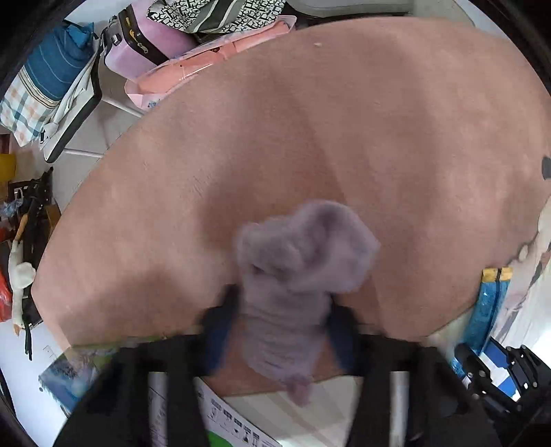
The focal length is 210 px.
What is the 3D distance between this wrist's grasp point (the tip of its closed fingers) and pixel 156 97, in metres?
0.581

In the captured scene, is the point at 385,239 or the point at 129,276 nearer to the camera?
the point at 385,239

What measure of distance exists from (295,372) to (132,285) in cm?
11.3

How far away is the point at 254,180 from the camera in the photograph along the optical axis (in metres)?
0.088

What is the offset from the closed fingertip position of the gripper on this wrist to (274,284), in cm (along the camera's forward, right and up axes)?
(-3.9, 0.0, 1.3)

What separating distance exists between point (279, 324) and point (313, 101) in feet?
0.337

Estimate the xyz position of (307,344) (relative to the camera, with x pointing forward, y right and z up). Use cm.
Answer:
(9.7, 1.6, -5.7)

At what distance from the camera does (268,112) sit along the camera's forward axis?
8.0 centimetres

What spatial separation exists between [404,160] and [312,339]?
0.097 m

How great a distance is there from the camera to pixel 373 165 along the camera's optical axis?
0.264 feet

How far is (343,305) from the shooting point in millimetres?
99

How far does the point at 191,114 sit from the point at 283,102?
43mm

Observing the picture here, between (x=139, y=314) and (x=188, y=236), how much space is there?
76 mm

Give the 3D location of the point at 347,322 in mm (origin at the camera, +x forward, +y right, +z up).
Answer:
(83, 31, -39)

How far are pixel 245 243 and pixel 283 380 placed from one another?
0.086 metres

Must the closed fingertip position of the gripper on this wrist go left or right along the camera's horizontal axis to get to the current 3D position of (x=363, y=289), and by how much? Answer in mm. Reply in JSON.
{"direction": "right", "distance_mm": 43}

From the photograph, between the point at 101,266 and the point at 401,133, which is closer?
the point at 401,133

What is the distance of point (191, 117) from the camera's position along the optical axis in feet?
0.271

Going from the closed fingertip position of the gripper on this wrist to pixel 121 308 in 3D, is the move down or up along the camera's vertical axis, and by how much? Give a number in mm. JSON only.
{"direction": "down", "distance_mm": 20}

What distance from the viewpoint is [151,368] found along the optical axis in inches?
2.39

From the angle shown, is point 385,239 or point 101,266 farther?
point 101,266

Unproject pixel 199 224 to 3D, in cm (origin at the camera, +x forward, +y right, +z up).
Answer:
(9.5, -3.6, 0.5)

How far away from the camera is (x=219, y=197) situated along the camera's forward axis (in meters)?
0.091

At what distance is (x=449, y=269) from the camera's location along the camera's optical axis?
8.8 centimetres

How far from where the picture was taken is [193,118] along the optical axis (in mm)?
83
